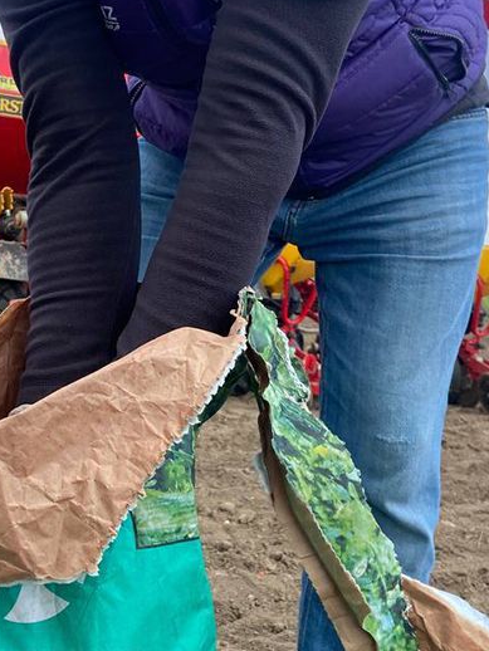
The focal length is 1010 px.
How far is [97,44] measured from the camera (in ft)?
4.16

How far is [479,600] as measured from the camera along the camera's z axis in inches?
115

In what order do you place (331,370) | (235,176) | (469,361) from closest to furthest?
(235,176)
(331,370)
(469,361)

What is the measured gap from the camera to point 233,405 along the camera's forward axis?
6.14 metres

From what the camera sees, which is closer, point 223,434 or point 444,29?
point 444,29

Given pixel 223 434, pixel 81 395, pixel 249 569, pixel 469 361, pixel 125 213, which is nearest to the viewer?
pixel 81 395

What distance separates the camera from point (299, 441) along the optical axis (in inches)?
40.6

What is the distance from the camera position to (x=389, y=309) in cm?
144

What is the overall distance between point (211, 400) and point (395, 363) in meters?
0.50

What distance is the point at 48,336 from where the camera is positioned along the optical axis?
1.17 m

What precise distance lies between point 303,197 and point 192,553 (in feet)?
2.04

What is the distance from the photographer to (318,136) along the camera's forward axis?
4.44 ft

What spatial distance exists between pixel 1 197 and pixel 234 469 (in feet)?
7.90

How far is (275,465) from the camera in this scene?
103 cm

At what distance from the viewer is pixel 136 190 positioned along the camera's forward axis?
1.28m

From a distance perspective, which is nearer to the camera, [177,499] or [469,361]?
[177,499]

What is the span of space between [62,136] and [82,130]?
31 millimetres

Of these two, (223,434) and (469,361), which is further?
(469,361)

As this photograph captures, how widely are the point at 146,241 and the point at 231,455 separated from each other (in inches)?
121

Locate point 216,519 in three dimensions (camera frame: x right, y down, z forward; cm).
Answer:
(-10, 65, 341)

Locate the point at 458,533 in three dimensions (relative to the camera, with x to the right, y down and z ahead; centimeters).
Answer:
(74, 72, 362)

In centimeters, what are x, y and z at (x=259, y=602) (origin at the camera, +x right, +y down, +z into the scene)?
(4, 73, 268)

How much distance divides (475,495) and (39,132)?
332 cm
